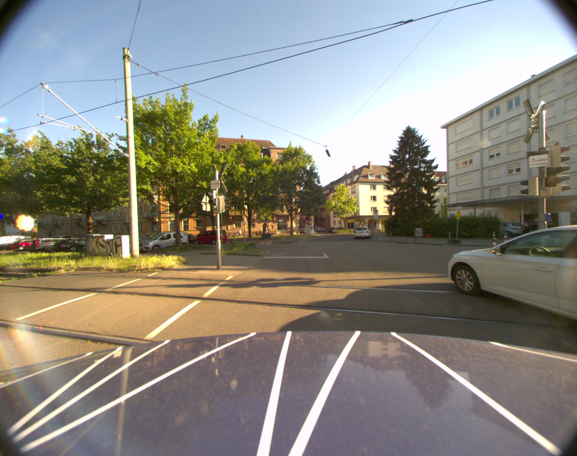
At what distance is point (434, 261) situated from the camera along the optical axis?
902 centimetres

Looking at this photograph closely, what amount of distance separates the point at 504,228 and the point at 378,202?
1264 inches

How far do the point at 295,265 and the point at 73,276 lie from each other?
910 cm

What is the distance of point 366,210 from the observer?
4980 cm

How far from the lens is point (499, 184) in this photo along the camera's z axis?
28966 mm

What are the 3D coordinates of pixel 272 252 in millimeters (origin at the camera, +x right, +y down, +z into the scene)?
(-1317, 1672, 15406)

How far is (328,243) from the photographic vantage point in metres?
21.9

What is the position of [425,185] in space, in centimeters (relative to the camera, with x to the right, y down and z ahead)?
(1664, -549, 2480)

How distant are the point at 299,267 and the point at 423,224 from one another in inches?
836

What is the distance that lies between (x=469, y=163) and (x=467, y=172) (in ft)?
4.48

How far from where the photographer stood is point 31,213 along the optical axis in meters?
19.1

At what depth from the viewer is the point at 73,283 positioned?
692cm

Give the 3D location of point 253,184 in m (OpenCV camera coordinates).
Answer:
(-6.14, -7.81, 34.45)

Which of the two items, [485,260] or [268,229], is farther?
[268,229]

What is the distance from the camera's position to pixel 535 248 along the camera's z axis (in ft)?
10.2

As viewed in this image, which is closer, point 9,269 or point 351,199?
point 9,269

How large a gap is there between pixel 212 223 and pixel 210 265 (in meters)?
34.8

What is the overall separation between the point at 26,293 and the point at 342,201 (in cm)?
5012

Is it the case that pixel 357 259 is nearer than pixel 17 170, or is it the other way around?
pixel 357 259

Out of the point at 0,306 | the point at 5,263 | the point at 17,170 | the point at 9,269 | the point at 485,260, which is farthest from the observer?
the point at 17,170

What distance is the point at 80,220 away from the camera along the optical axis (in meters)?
48.3

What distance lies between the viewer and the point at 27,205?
18.2 metres

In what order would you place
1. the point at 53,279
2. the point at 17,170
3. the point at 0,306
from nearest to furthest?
the point at 0,306, the point at 53,279, the point at 17,170
